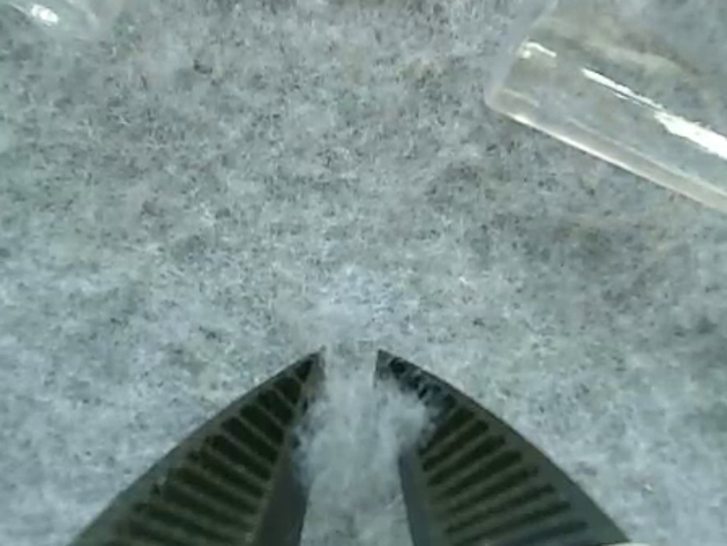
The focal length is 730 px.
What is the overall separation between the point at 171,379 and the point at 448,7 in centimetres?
8.7

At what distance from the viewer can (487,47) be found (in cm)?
13.7

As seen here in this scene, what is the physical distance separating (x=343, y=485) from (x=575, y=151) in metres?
0.07

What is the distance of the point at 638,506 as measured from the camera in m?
0.13

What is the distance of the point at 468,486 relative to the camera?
9.8cm

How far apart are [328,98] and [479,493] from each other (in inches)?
3.07

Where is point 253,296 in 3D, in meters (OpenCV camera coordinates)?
(-0.020, 0.004, 0.136)

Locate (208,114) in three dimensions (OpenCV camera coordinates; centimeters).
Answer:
(-2.9, -3.0, 13.9)

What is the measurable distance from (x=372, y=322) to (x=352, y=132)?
0.118ft

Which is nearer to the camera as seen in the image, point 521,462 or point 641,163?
point 521,462

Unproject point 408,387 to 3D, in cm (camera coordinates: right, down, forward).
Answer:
(0.8, 2.0, 12.6)

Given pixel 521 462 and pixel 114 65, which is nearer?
pixel 521 462

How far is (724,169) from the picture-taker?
13.4 centimetres

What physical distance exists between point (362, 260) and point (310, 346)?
0.73 inches

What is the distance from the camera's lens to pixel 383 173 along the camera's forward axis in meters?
0.14

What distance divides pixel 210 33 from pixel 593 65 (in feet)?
0.24

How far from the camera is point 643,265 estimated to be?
133 mm

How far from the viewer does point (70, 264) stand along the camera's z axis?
0.454ft

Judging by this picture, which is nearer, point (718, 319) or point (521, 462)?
point (521, 462)

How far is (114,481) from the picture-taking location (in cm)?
13.6

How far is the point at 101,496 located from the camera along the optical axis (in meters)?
0.14
